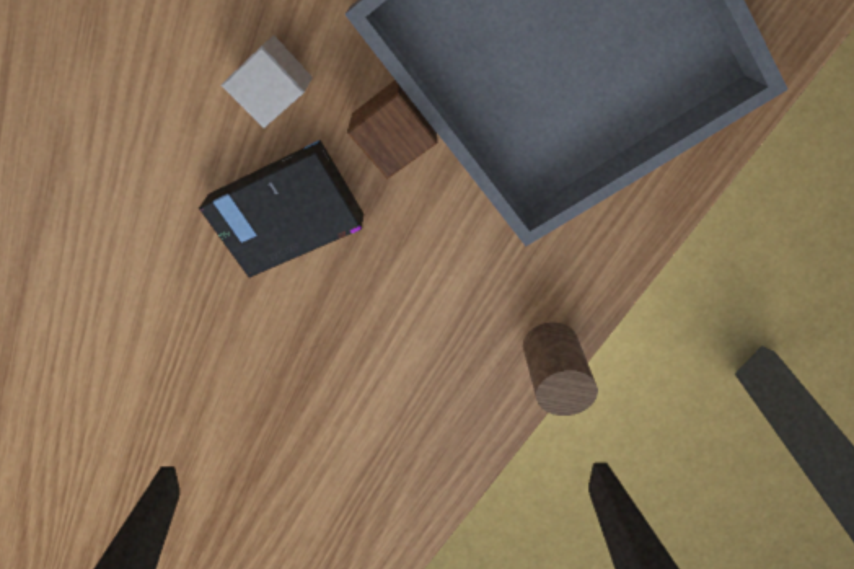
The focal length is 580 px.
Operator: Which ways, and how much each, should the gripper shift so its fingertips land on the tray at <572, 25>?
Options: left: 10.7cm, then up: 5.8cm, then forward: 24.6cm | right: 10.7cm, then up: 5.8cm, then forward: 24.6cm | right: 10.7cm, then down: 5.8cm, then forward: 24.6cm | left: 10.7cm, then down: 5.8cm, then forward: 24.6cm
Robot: right: 10.7cm, then up: 5.8cm, then forward: 24.6cm
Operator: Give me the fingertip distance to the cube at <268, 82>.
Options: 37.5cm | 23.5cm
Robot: 23.5cm
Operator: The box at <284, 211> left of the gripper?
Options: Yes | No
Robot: Yes
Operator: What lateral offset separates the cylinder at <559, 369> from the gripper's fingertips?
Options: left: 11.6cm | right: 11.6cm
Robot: right: 11.6cm
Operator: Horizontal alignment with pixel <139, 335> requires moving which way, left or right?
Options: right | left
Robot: left
